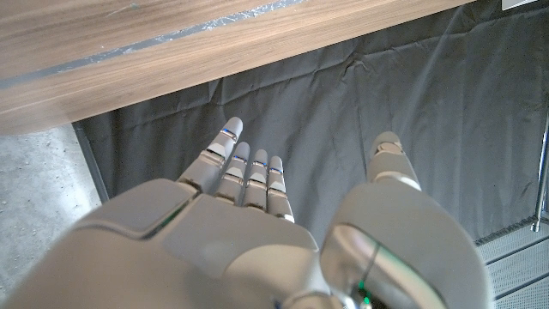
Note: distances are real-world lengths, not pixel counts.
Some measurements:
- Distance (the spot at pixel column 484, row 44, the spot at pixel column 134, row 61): 38 in.
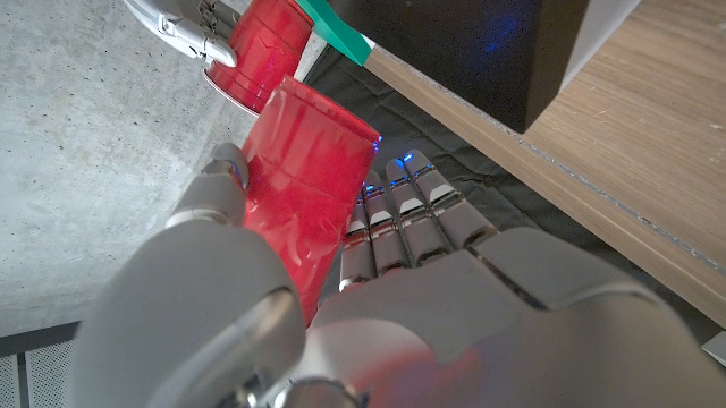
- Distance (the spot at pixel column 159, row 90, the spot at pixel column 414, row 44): 39 in.
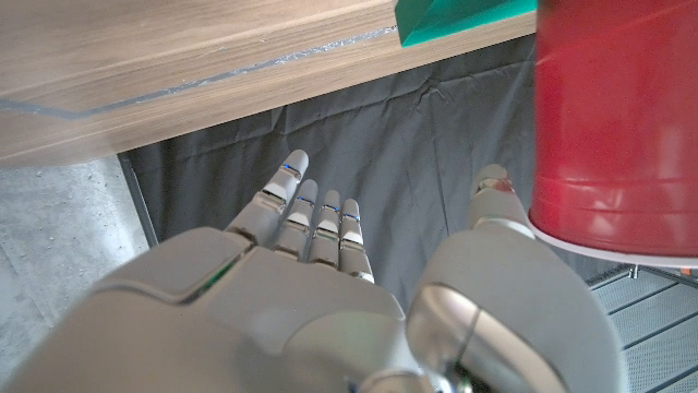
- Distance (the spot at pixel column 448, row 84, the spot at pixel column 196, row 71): 24 in.
